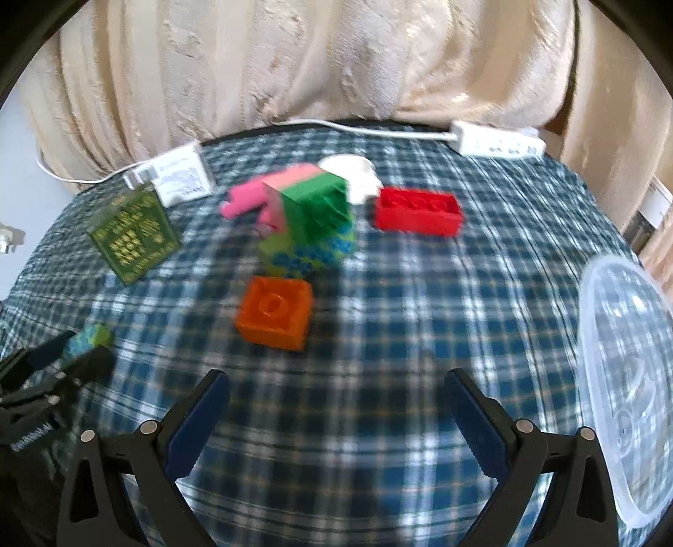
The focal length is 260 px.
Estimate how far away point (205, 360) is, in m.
0.133
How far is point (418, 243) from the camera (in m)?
0.178
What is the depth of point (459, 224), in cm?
16.8
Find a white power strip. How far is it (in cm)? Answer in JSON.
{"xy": [475, 139], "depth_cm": 26.0}
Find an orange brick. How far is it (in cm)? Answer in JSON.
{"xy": [274, 312], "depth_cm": 13.2}
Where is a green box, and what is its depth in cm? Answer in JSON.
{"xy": [316, 205], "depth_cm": 12.2}
